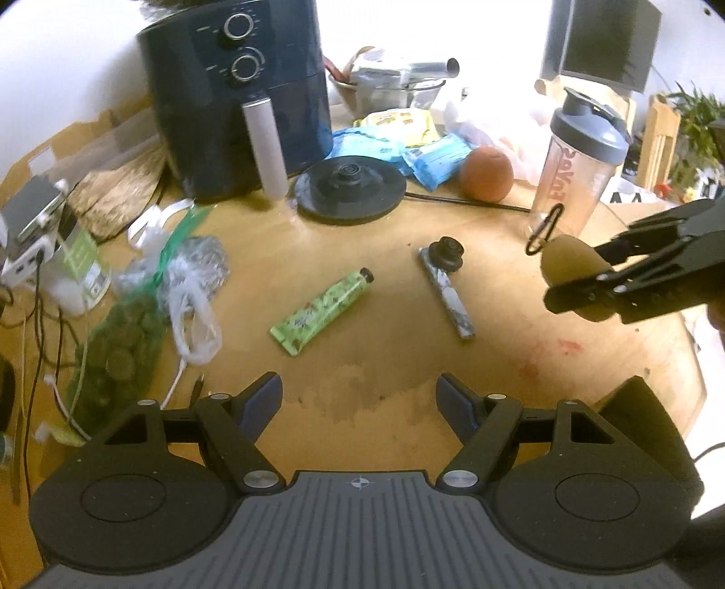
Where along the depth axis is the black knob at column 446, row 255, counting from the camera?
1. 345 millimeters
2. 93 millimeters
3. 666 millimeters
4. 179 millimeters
1. 345 millimeters
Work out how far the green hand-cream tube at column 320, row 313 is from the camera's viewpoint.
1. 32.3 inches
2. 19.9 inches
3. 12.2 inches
3. 12.2 inches
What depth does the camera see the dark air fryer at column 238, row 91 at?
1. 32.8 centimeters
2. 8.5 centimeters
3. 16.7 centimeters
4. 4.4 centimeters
1. 32.8 centimeters
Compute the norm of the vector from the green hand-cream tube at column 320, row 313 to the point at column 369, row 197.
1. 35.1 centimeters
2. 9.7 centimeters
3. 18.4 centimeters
3. 18.4 centimeters
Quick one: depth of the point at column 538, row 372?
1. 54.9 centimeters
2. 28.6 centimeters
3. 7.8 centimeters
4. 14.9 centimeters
2. 28.6 centimeters
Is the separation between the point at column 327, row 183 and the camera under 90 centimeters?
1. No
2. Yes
2. Yes
